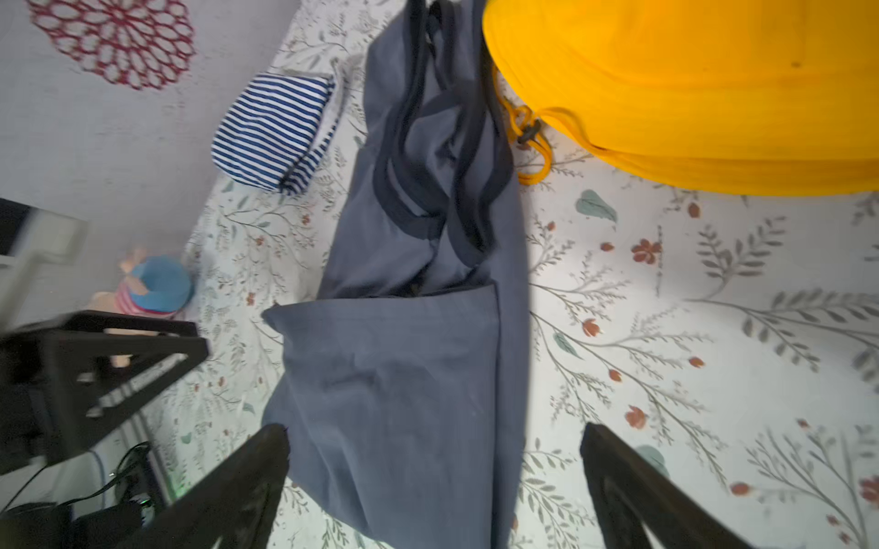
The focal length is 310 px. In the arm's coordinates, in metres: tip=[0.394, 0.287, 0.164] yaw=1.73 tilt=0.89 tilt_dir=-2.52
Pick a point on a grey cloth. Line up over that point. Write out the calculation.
Grey cloth: at (398, 403)
Going straight down, the gripper lands at: (533, 399)
Gap right in the picture ≈ -0.105 m
Gap up in the picture ≈ -0.004 m
Picture right, in the arm's axes = (cos(yaw), sin(yaw)) = (cos(1.73), sin(1.73)) = (-0.159, 0.987)
Picture up, in the arm's axes = (-sin(yaw), cos(yaw)) = (-0.987, -0.159)
Move = gap right * picture right + gap up * picture up = -0.105 * (-0.159, 0.987) + (-0.004) * (-0.987, -0.159) = (0.021, -0.103) m
Target = tip + move = (0.394, 0.287) + (0.021, -0.103) = (0.415, 0.184) m
Distance to move = sqrt(0.021^2 + (-0.103)^2) = 0.105 m
Lined up to begin with (within 0.02 m)? 0.105 >= 0.02, so no
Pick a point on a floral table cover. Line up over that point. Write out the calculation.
Floral table cover: at (706, 302)
Going straight down, the gripper lands at: (533, 399)
Gap right in the picture ≈ 0.110 m
Gap up in the picture ≈ 0.056 m
Picture right, in the arm's axes = (cos(yaw), sin(yaw)) = (cos(1.73), sin(1.73)) = (-0.159, 0.987)
Picture up, in the arm's axes = (-sin(yaw), cos(yaw)) = (-0.987, -0.159)
Move = gap right * picture right + gap up * picture up = 0.110 * (-0.159, 0.987) + 0.056 * (-0.987, -0.159) = (-0.073, 0.100) m
Target = tip + move = (0.394, 0.287) + (-0.073, 0.100) = (0.321, 0.387) m
Distance to move = sqrt((-0.073)^2 + 0.100^2) = 0.124 m
Lined up to begin with (within 0.02 m)? 0.124 >= 0.02, so no
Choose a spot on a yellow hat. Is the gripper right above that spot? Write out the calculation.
Yellow hat: at (755, 134)
Going straight down, the gripper lands at: (533, 399)
Gap right in the picture ≈ 0.149 m
Gap up in the picture ≈ 0.147 m
Picture right, in the arm's axes = (cos(yaw), sin(yaw)) = (cos(1.73), sin(1.73)) = (-0.159, 0.987)
Picture up, in the arm's axes = (-sin(yaw), cos(yaw)) = (-0.987, -0.159)
Move = gap right * picture right + gap up * picture up = 0.149 * (-0.159, 0.987) + 0.147 * (-0.987, -0.159) = (-0.169, 0.124) m
Target = tip + move = (0.394, 0.287) + (-0.169, 0.124) = (0.225, 0.411) m
Distance to move = sqrt((-0.169)^2 + 0.124^2) = 0.210 m
Lined up (within 0.02 m)? 0.210 >= 0.02, so no
